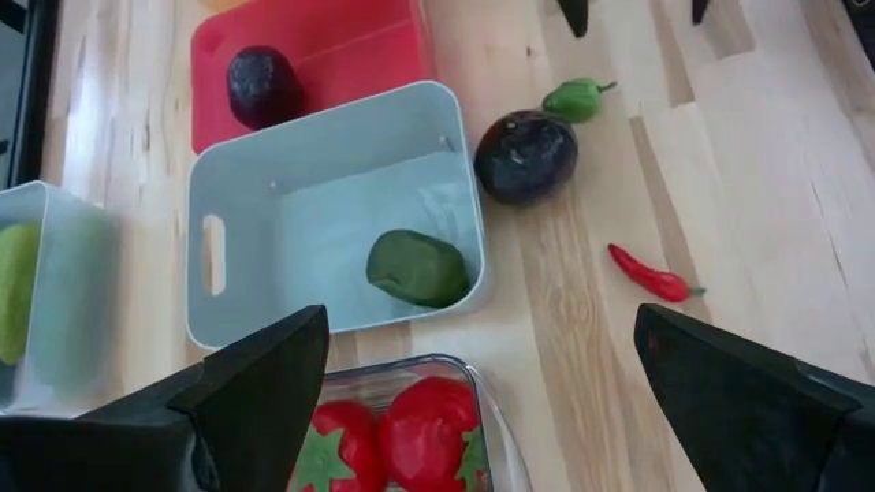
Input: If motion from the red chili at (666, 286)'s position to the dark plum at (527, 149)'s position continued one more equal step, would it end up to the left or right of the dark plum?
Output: Left
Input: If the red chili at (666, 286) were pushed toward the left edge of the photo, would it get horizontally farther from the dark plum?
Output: No
